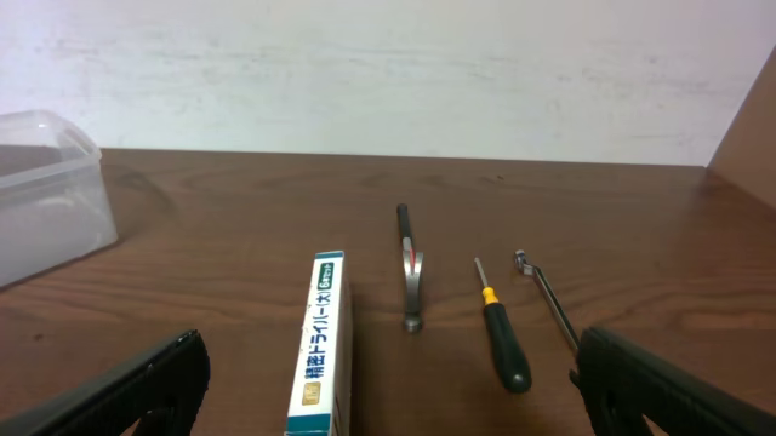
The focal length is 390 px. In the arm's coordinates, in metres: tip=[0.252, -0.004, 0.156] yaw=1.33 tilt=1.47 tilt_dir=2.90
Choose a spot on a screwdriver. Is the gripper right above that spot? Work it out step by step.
Screwdriver: pixel (511, 362)
Going straight down, the gripper lands: below the image
Offset right in the image ≈ 0.090 m
Offset up in the image ≈ 0.121 m
Image right, in the arm's axes = (cos(yaw), sin(yaw)) = (cos(1.33), sin(1.33)) = (0.238, 0.971)
Image up, in the arm's axes = (-sin(yaw), cos(yaw)) = (-0.971, 0.238)
Move = offset right × image right + offset up × image up = 0.090 × (0.238, 0.971) + 0.121 × (-0.971, 0.238) = (-0.096, 0.116) m
New position = tip + move = (0.252, -0.004) + (-0.096, 0.116) = (0.156, 0.112) m
Length of the move = √((-0.096)² + 0.116²) = 0.151 m
Lined up (within 0.02 m)? 0.151 ≥ 0.02, so no
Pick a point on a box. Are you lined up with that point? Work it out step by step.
Box: pixel (57, 225)
Going straight down, the gripper lands: below the image
Offset right in the image ≈ -0.291 m
Offset up in the image ≈ 0.229 m
Image right, in the arm's axes = (cos(yaw), sin(yaw)) = (cos(1.33), sin(1.33)) = (0.238, 0.971)
Image up, in the arm's axes = (-sin(yaw), cos(yaw)) = (-0.971, 0.238)
Move = offset right × image right + offset up × image up = -0.291 × (0.238, 0.971) + 0.229 × (-0.971, 0.238) = (-0.292, -0.228) m
New position = tip + move = (0.252, -0.004) + (-0.292, -0.228) = (-0.040, -0.232) m
Length of the move = √((-0.292)² + (-0.228)²) = 0.370 m
Lined up (within 0.02 m)? 0.370 ≥ 0.02, so no
